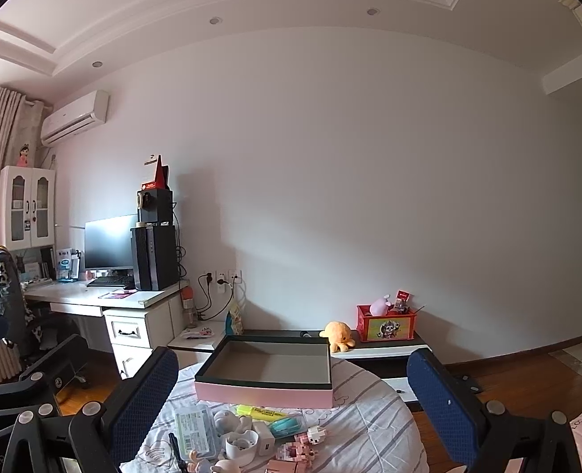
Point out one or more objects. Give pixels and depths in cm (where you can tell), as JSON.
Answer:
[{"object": "white cup", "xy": [241, 446], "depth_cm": 31.2}, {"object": "low cabinet", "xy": [385, 351], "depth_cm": 128.4}, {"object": "yellow highlighter", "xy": [261, 412], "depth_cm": 42.2}, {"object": "round table", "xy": [363, 471], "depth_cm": 27.1}, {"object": "clear card case", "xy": [197, 429]}, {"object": "black clip", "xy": [176, 453], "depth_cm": 28.7}]

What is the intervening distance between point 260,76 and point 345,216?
3.662ft

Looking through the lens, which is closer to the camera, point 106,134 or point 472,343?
point 472,343

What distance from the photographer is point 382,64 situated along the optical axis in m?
1.609

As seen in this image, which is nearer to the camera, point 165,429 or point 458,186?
point 165,429

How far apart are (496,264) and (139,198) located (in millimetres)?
2355

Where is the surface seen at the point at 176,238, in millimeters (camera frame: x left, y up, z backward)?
(738, 3, -1675)

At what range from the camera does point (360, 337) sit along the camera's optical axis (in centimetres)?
145.7

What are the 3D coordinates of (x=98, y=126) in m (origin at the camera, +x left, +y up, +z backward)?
(1.585, 0.986, -1.742)

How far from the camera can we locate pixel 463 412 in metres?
0.064

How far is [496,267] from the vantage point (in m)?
1.547

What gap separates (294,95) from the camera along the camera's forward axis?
1.644 metres

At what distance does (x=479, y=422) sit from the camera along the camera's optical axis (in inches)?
2.23

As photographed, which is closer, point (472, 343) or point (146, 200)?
point (146, 200)

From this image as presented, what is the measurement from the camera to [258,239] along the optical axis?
1652 mm

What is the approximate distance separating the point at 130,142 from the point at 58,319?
1.380m

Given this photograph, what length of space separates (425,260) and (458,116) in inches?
42.91

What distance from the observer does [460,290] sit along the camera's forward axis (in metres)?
1.568
